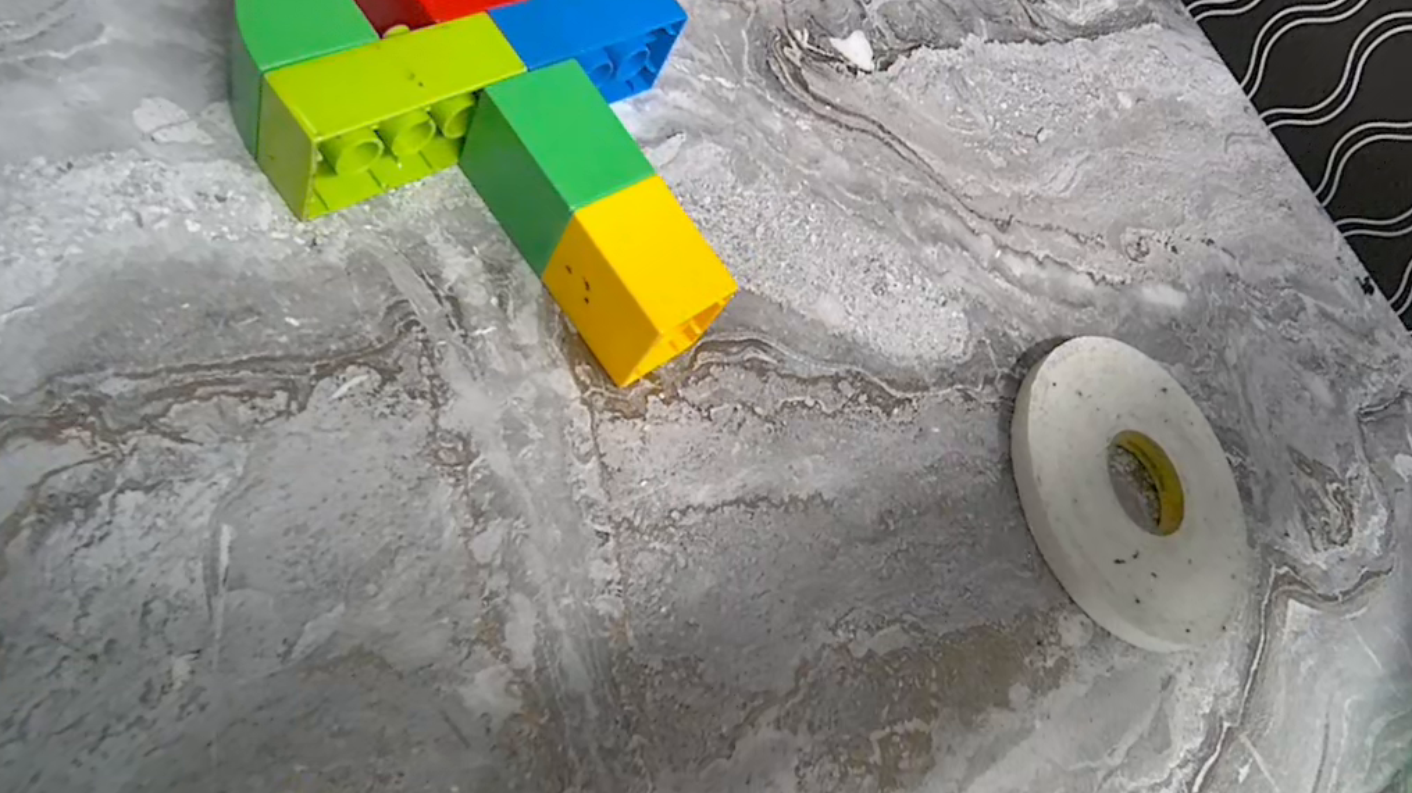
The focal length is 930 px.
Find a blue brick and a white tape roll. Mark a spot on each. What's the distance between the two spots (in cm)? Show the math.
Blue brick: pixel (605, 25), depth ≈ 27.4 cm
White tape roll: pixel (1161, 581), depth ≈ 35.0 cm
Offset in the image plane ≈ 25.0 cm
Depth offset = 35.0 − 27.4 = 7.6 cm
Distance = √(offset in the image plane² + depth offset²) = √(25.0² + 7.6²) = 26.1 cm
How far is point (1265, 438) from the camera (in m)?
0.44
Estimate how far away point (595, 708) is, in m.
0.23
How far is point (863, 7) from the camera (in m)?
0.40
